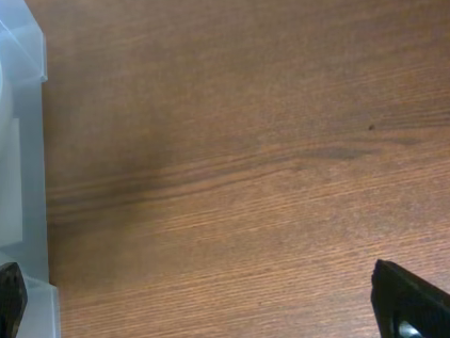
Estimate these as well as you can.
<question>Before grasping the container at pixel <4, 206>, does the gripper need to go left? Answer yes or no.</question>
<answer>Yes</answer>
<question>fingertips to the container at pixel <4, 206>, forward component along the gripper's axis only? In mm, please.</question>
<answer>Approx. 184 mm</answer>
